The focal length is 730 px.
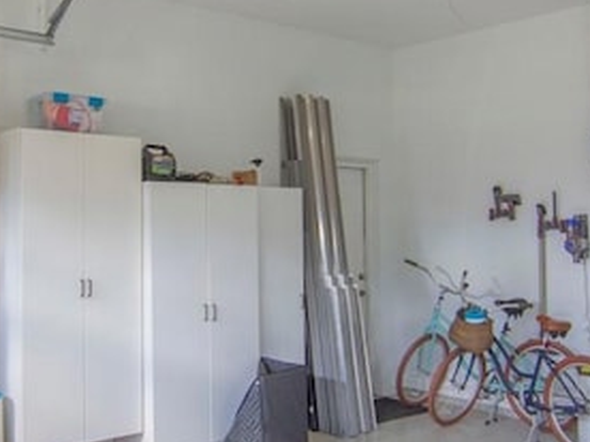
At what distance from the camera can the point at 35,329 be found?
13.4ft

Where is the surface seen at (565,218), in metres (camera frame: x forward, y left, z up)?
(5.92, -2.02, 0.02)

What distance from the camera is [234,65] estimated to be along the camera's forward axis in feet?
18.6

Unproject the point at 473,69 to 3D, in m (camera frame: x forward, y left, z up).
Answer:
(6.48, -1.48, 1.29)

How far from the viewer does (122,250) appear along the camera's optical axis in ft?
14.7

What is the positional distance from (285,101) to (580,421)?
3.12 m

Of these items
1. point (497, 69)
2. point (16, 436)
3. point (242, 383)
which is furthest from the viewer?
point (497, 69)

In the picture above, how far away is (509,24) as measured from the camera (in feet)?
20.5

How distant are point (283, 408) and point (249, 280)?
0.89 metres

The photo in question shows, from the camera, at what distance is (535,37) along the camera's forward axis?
609 centimetres

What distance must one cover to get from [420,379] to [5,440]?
369 centimetres

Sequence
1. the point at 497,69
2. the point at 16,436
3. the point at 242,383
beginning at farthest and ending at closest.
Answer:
the point at 497,69
the point at 242,383
the point at 16,436

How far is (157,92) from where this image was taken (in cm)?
516

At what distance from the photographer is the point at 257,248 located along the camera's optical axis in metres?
5.18

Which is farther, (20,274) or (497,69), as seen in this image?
(497,69)

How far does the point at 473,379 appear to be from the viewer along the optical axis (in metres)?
6.31

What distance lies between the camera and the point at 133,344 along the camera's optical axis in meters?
4.54

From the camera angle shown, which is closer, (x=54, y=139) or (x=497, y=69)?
(x=54, y=139)

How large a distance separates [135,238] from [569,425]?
3.28m

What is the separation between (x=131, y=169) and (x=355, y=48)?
290 centimetres

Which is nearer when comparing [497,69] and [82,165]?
[82,165]

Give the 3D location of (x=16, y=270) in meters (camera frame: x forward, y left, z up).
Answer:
(4.07, 1.62, -0.29)

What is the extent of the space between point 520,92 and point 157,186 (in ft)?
10.6
